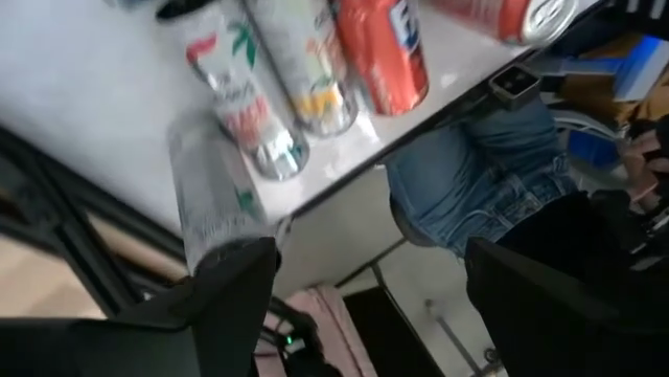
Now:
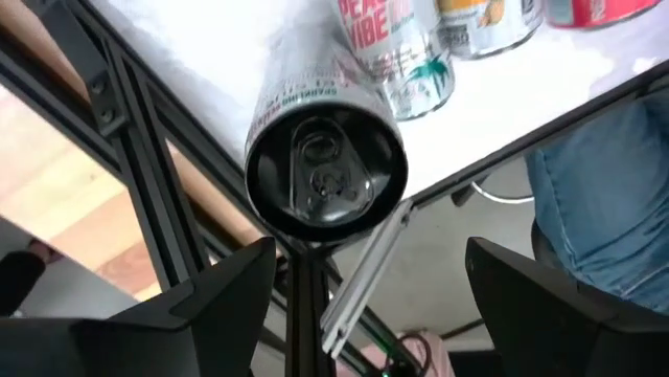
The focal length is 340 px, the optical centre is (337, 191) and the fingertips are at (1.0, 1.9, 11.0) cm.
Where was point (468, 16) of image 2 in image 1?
[312, 119]
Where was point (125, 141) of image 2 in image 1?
[62, 235]
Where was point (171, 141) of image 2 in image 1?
[96, 218]
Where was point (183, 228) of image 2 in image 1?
[118, 276]
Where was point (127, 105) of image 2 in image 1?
[56, 207]
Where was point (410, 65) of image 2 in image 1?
[276, 151]
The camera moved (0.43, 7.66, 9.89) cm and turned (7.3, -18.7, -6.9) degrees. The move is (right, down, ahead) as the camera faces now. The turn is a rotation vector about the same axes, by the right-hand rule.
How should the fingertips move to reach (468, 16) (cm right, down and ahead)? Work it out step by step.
In image 1: (312, 119)
Lens distortion: small
Corrected for the turn = (312, 119) rotated by (-7.3, 18.7, 6.9) degrees = (431, 166)
Disparity in y = 166 - 16 = 150 px
Pixels from centre = 166 - 191 = -25 px
Depth = (focal length × move down - pixels from centre × move ahead) / disparity = (340 × 7.66 - (-25) × 9.89) / 150 = (2604.4 - (-247.25)) / 150 = 2851.65 / 150 = 19.0 cm
Right of the camera = (x - centre x) × depth / focal length = (468 - 337) × 19.0 / 340 = 7.3 cm
Down from the camera = (y - centre y) × depth / focal length = (16 - 191) × 19.0 / 340 = -9.8 cm
Offset = (right, down, depth) - fingertips = (7.3, -9.8, 19.0) - (1.0, 1.9, 11.0) = (6.3, -11.7, 8.0) cm
Would the fingertips close on that exact spot? no
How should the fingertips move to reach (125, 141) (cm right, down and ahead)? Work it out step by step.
In image 1: (62, 235)
Lens distortion: small
Corrected for the turn = (62, 235) rotated by (-7.3, 18.7, 6.9) degrees = (204, 246)
Disparity in y = 246 - 141 = 105 px
Pixels from centre = 246 - 191 = 55 px
Depth = (focal length × move down - pixels from centre × move ahead) / disparity = (340 × 7.66 - 55 × 9.89) / 105 = (2604.4 - 543.95) / 105 = 2060.45 / 105 = 19.6 cm
Right of the camera ≈ -12.4 cm
Down from the camera ≈ -2.9 cm
Offset = (right, down, depth) - fingertips = (-12.4, -2.9, 19.6) - (1.0, 1.9, 11.0) = (-13.4, -4.8, 8.6) cm
Would the fingertips close on that exact spot? no
